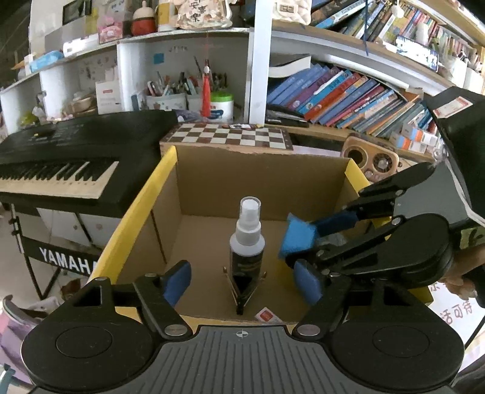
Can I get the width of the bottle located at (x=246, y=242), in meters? 0.032
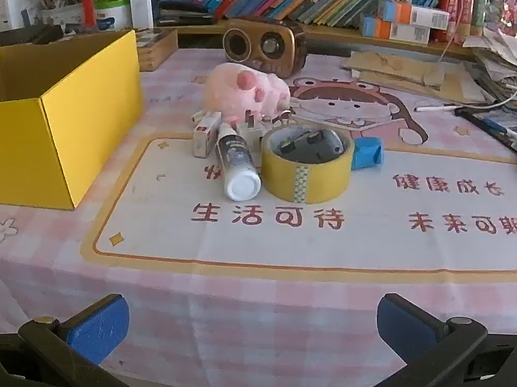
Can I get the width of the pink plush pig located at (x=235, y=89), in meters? 0.062
